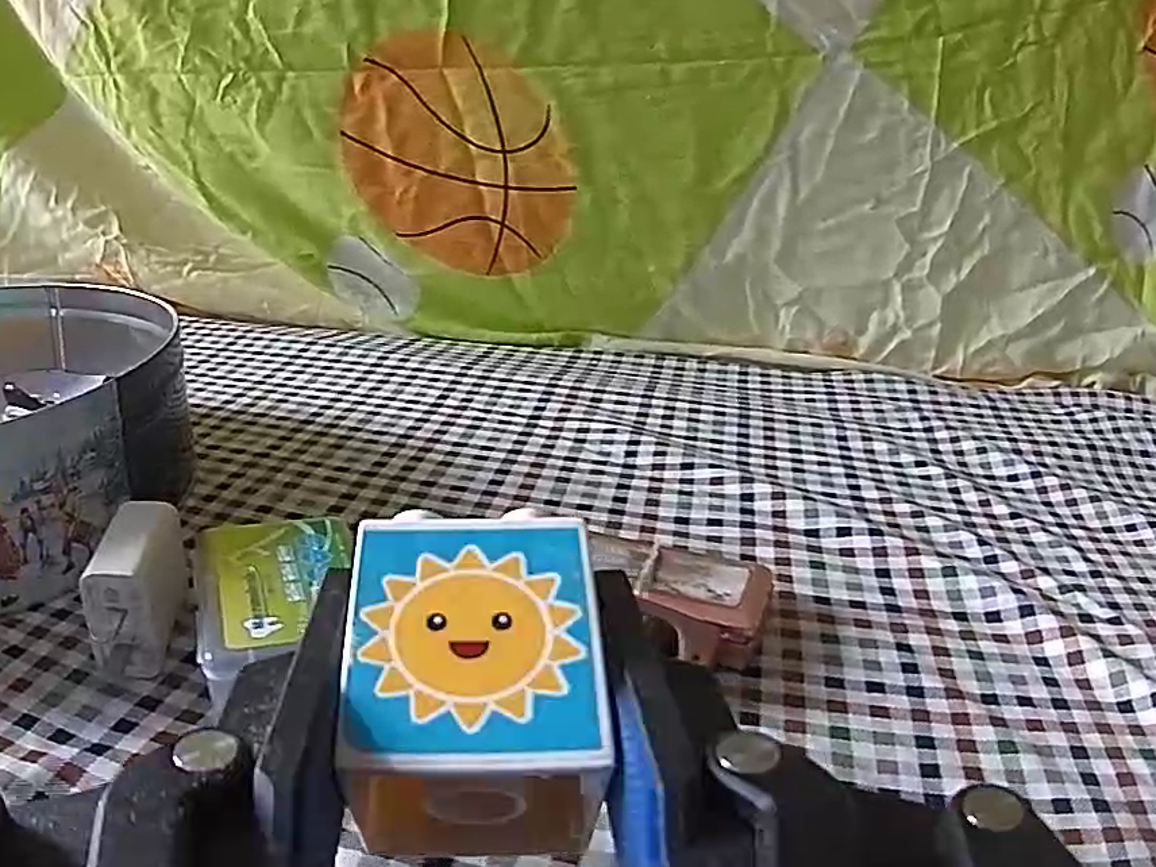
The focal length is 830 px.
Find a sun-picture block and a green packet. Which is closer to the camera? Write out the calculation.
Sun-picture block: at (477, 738), depth ≈ 8.5 cm
Green packet: at (259, 573), depth ≈ 23.9 cm
Compare the depths: 8.5 < 23.9
Answer: sun-picture block
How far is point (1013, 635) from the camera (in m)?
0.239
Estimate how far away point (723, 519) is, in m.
0.330
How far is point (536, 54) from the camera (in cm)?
48.4
